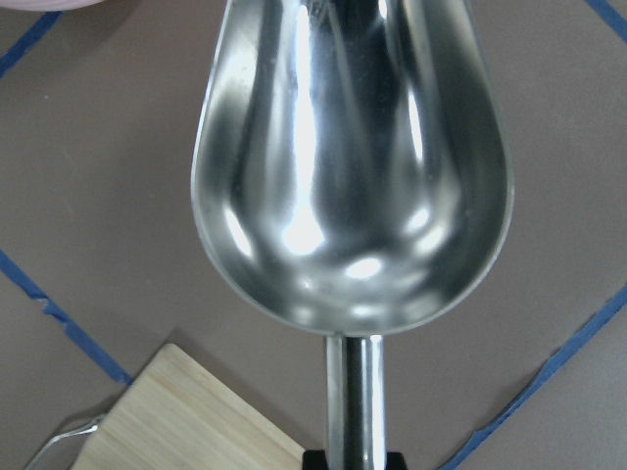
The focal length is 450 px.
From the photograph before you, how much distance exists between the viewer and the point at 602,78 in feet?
0.970

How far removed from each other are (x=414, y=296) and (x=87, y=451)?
0.263m

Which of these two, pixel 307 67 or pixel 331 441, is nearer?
pixel 331 441

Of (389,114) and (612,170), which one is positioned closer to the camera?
(389,114)

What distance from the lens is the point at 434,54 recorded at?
15.1 centimetres

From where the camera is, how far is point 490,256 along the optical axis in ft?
0.453

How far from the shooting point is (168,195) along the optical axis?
29.9 centimetres

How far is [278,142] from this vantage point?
5.62 inches

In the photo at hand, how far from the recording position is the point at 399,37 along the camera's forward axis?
0.147 metres

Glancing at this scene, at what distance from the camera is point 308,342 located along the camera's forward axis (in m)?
0.302

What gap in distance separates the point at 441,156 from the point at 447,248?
0.030m

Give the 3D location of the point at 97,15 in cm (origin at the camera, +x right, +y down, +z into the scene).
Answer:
(-14.2, -14.3, 29.5)

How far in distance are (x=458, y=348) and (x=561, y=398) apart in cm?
7.7

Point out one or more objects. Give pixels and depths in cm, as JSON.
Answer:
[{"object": "steel scoop", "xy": [353, 166], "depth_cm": 14.1}]

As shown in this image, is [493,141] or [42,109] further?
[42,109]

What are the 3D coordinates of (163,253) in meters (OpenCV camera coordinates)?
(-0.100, 0.013, 0.300)

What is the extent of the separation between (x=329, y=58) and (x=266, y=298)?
7.8cm

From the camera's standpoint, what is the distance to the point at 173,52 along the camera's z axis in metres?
0.296
